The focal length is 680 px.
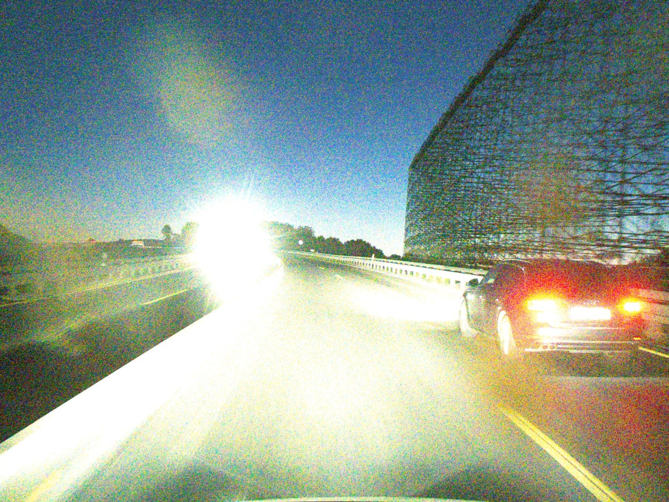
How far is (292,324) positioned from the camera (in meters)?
13.8

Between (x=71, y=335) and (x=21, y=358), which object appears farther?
(x=71, y=335)

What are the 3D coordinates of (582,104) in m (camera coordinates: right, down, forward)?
(13.17, -7.40, 35.84)

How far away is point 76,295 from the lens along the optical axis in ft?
69.8

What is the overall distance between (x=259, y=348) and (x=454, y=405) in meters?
4.43

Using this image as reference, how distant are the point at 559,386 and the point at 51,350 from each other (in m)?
7.14

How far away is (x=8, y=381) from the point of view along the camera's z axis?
7800mm

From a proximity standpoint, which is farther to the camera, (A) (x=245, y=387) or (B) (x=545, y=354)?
(B) (x=545, y=354)

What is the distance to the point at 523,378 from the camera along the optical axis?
333 inches

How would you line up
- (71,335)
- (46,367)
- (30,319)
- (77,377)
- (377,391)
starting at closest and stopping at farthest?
(377,391)
(77,377)
(46,367)
(71,335)
(30,319)

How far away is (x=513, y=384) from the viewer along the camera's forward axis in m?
7.93

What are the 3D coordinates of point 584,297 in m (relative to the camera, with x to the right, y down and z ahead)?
(2.98, 0.53, 8.05)

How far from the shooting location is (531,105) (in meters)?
41.0

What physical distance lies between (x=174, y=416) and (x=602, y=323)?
4.99m

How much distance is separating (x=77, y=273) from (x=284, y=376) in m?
18.2

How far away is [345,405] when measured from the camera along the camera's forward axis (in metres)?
6.69

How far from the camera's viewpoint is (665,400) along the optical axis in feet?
23.5

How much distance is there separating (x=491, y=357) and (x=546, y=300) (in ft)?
6.87

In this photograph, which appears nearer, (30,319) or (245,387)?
(245,387)

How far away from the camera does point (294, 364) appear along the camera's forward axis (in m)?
9.04

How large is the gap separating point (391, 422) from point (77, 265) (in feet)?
69.8

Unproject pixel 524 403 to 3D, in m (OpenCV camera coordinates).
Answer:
(1.94, 1.49, 6.91)

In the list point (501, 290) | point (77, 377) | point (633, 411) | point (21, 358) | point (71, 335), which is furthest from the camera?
point (71, 335)
